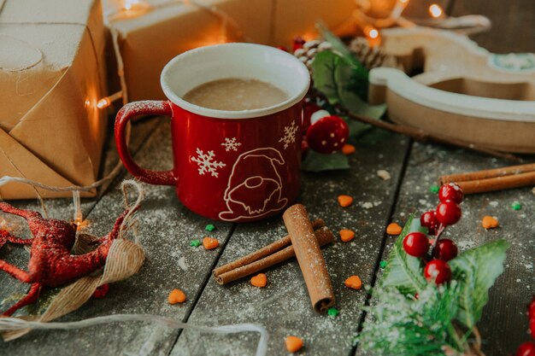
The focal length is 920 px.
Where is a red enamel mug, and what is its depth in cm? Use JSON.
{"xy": [228, 139], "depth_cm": 52.4}
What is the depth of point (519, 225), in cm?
56.7
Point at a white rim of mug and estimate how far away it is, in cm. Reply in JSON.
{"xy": [233, 113], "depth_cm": 51.4}
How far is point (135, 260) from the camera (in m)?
0.514
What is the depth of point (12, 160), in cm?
56.1
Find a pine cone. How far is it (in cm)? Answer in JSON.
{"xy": [372, 55], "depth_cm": 68.3}
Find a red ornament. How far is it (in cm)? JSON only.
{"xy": [327, 135], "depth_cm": 59.6}
